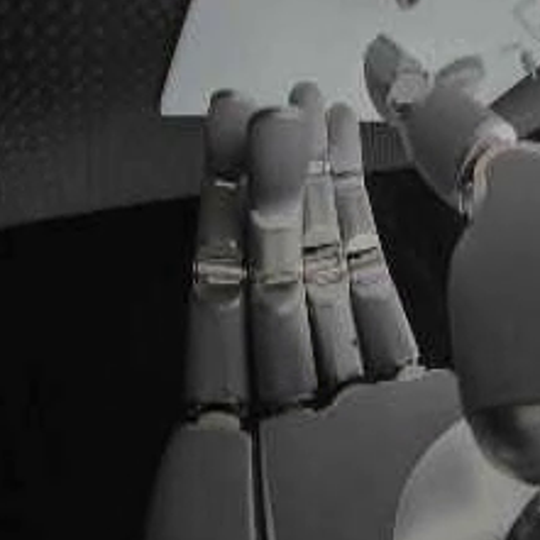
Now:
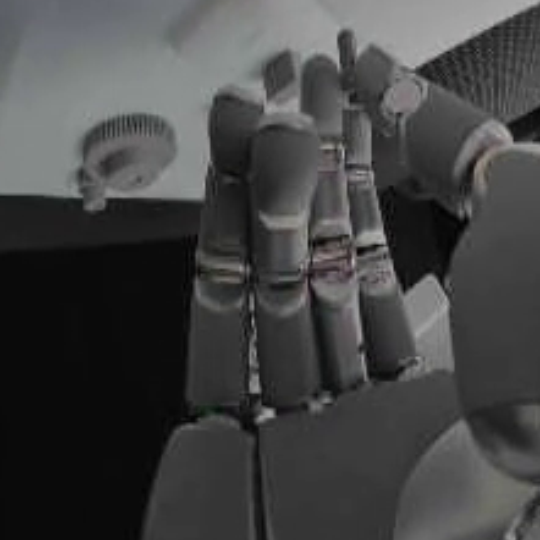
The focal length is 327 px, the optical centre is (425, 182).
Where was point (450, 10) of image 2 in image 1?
out of view
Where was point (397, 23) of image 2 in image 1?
out of view
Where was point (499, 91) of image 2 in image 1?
out of view
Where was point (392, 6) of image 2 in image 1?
out of view
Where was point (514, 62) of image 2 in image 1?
out of view
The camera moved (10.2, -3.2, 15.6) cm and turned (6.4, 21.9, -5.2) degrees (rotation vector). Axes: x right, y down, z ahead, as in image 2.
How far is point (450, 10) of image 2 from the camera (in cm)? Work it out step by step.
Match in image 1: out of view, so can't triangulate
Estimated depth ≈ 21.4 cm
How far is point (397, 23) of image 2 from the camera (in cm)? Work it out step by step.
Match in image 1: out of view, so can't triangulate
Estimated depth ≈ 20.0 cm
